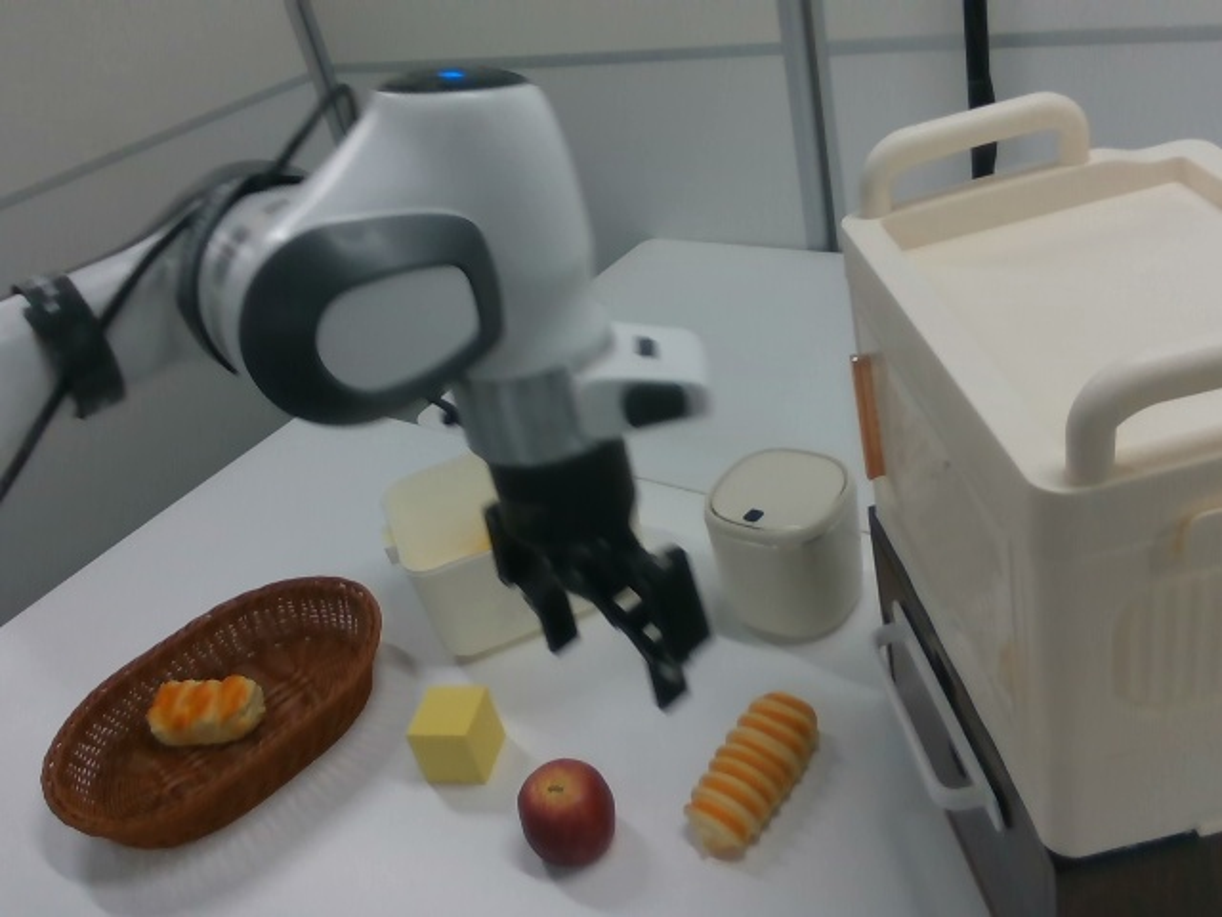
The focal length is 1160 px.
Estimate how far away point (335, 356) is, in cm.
47.5
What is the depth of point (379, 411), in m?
0.506
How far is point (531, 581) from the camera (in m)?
0.669
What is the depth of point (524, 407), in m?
0.550
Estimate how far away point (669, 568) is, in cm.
59.3
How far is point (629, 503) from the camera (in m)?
0.608
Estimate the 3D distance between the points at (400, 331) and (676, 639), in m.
0.225
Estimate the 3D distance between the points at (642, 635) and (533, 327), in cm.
18.4
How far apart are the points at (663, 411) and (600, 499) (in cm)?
6.0
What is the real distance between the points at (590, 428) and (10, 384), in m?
0.262
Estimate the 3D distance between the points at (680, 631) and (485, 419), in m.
0.158
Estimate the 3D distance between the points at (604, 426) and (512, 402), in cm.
4.7
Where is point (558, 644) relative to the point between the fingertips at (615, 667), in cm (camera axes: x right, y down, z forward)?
-3.5, -0.9, 2.5
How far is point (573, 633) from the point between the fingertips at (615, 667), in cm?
4.5
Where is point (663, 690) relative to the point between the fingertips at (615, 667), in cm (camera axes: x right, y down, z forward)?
2.6, 0.5, -4.3
